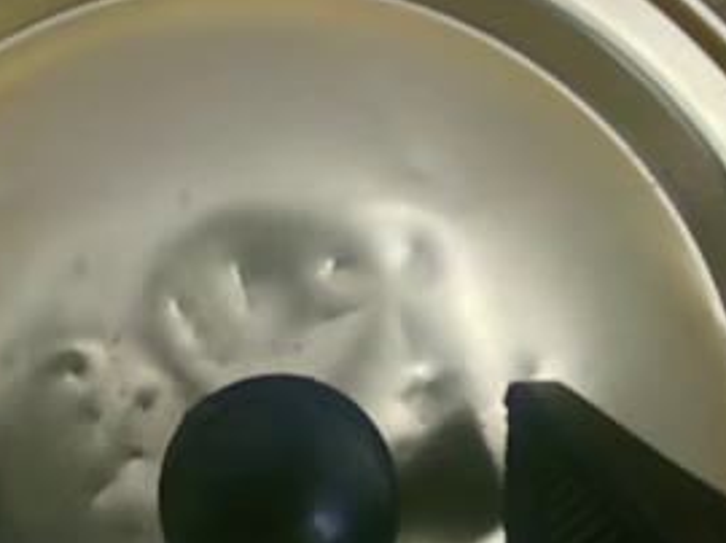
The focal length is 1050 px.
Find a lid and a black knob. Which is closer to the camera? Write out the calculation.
Lid: at (264, 130), depth ≈ 13.7 cm
Black knob: at (280, 501), depth ≈ 10.1 cm
Compare the depths: 10.1 < 13.7
Answer: black knob
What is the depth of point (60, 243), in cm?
13.2
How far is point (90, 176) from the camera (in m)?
0.13
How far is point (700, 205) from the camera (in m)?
0.14
